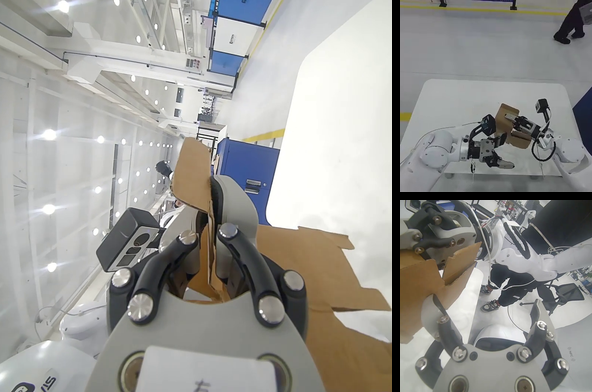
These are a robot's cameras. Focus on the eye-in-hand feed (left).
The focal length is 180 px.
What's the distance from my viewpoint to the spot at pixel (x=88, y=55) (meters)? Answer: Somewhere near 3.63 meters.
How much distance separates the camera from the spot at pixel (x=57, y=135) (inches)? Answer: The depth is 151 inches.
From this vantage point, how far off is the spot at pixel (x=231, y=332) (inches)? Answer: About 2 inches.
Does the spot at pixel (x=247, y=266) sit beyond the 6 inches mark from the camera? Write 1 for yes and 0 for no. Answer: 0
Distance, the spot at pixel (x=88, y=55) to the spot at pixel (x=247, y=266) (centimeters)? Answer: Around 530 centimeters, point to point.
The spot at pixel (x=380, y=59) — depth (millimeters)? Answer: 282 millimeters or so.
